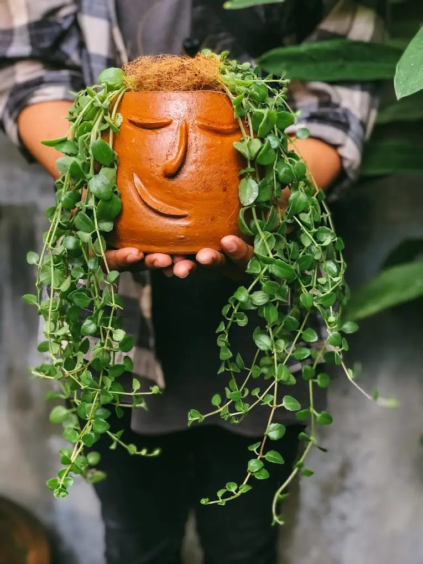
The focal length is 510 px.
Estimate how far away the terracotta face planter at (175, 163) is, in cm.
48.2
